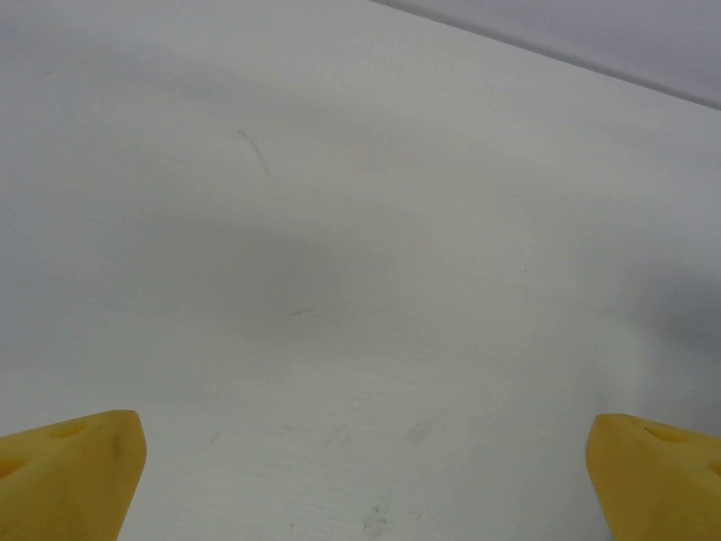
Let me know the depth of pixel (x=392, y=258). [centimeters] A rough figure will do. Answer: 31 centimeters.
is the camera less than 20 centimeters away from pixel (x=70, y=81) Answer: No.
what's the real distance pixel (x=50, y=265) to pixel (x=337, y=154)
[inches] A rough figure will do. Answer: 8 inches.
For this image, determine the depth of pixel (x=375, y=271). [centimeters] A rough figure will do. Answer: 30 centimeters.
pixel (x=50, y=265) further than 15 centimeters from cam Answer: Yes.
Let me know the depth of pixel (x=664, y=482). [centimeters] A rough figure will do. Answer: 7 centimeters.
